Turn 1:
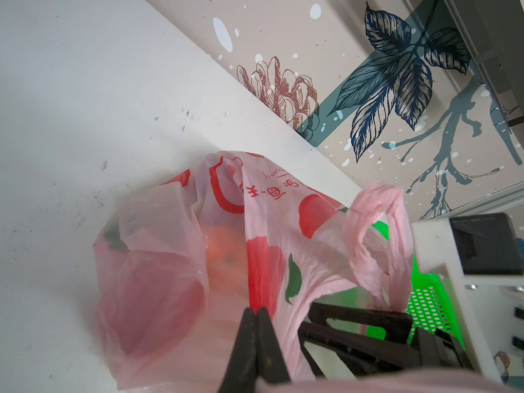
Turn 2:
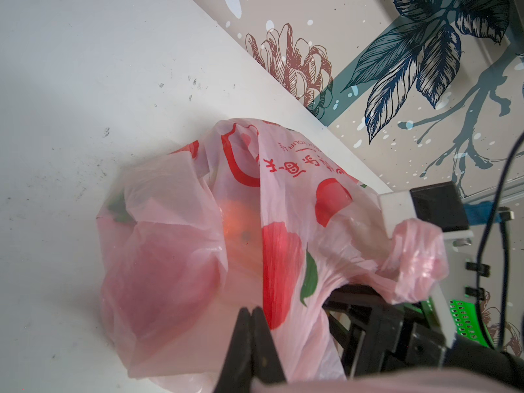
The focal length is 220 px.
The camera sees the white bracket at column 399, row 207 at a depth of 162 mm.
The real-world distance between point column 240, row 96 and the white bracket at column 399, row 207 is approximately 323 mm.
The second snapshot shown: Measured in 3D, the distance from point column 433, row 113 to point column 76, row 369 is 795 mm.
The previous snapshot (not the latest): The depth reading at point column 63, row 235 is 185 mm.
